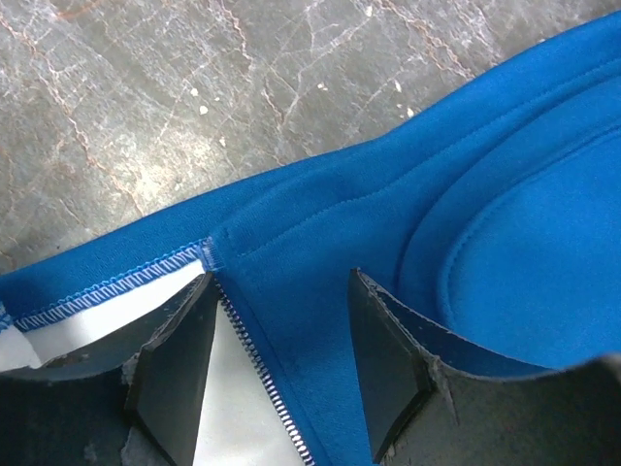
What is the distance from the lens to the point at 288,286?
0.496 feet

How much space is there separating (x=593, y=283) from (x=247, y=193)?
127 millimetres

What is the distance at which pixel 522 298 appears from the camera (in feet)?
0.487

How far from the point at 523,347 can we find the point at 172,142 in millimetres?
145

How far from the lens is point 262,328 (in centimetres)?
15.1

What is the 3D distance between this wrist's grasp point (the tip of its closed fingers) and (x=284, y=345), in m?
0.024

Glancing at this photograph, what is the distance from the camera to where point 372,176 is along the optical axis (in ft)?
0.488

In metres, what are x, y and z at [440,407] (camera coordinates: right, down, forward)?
(0.019, 0.026, 0.064)

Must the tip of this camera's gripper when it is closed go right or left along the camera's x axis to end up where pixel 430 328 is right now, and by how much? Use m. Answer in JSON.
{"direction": "right", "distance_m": 0.037}

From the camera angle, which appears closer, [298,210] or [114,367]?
[114,367]

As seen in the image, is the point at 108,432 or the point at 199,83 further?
the point at 199,83

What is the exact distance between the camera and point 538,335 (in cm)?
15.1

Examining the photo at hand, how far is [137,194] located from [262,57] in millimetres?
69

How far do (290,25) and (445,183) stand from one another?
8.1 cm

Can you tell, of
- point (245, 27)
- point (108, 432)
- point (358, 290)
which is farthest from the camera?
point (245, 27)

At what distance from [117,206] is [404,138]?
0.105 metres

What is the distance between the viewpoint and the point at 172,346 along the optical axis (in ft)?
0.299

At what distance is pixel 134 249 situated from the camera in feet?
0.487

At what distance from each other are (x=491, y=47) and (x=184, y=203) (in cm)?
12.9

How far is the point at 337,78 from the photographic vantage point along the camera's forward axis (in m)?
0.157

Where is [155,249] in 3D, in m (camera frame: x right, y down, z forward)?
(-0.056, 0.006, 0.149)

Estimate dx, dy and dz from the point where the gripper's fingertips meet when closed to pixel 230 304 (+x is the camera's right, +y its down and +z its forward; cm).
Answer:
(-1.9, 0.9, 0.2)

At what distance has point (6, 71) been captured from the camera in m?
0.146

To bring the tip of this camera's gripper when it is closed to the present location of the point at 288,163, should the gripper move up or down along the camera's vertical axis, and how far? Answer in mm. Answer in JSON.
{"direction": "up", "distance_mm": 43}

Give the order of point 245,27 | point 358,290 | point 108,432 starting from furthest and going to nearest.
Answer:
point 245,27, point 358,290, point 108,432

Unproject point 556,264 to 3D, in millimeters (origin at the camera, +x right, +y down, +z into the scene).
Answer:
(85, 11, 150)
